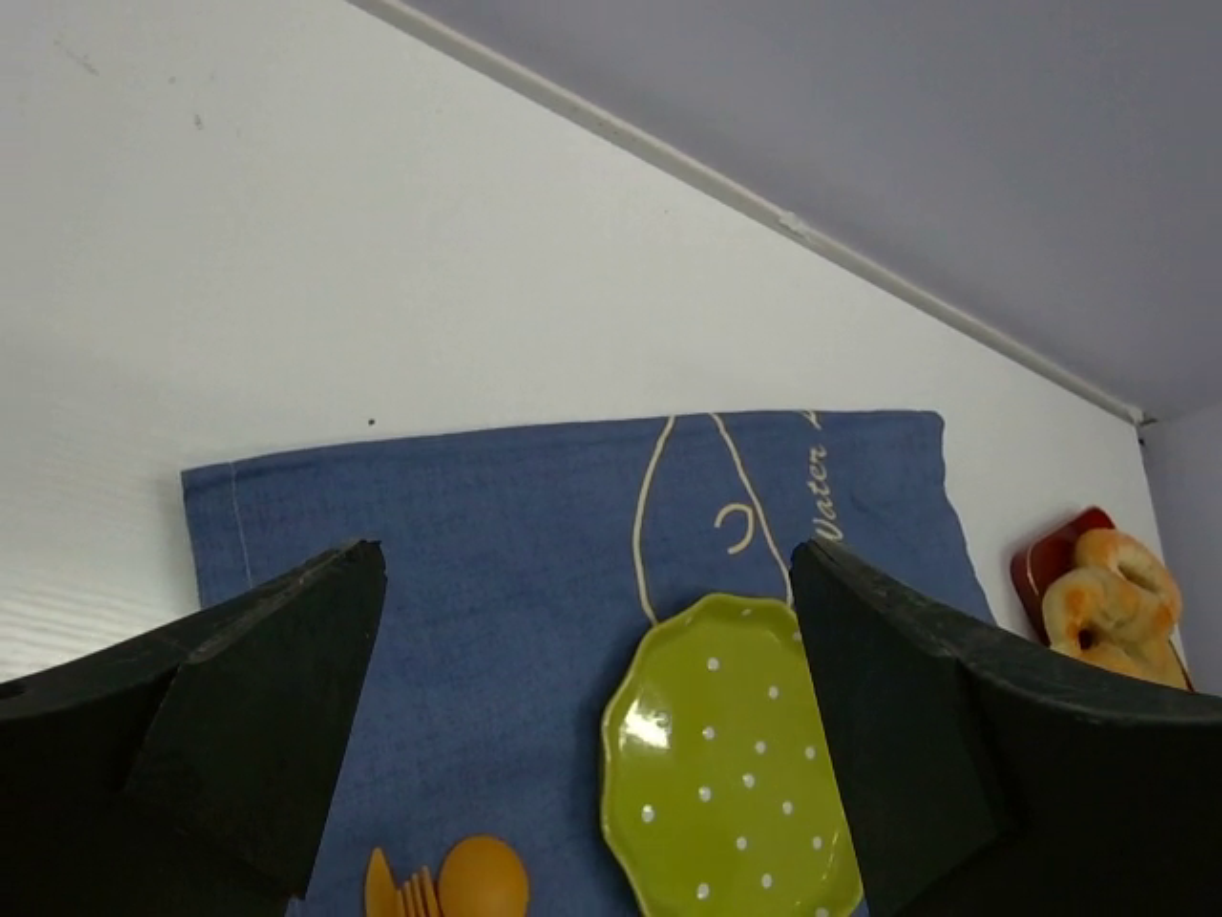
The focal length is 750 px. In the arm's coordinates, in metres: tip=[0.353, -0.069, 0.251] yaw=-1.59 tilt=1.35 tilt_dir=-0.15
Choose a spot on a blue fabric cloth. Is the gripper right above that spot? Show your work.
Blue fabric cloth: at (537, 543)
Where the gripper would land: (350, 691)
Offset right in the picture ≈ 0.087 m
Offset up in the picture ≈ 0.083 m
Picture right, in the arm's axes = (cos(yaw), sin(yaw)) = (cos(-1.59), sin(-1.59)) = (-0.019, -1.000)
Picture up, in the arm's axes = (-sin(yaw), cos(yaw)) = (1.000, -0.019)
Move = offset right · picture right + offset up · picture up = 0.087 · (-0.019, -1.000) + 0.083 · (1.000, -0.019) = (0.081, -0.089) m
Goal = tip + move = (0.353, -0.069) + (0.081, -0.089) = (0.434, -0.158) m
Distance to move = √(0.081² + (-0.089)²) = 0.120 m
Lined up (within 0.02 m)? 0.120 ≥ 0.02, so no
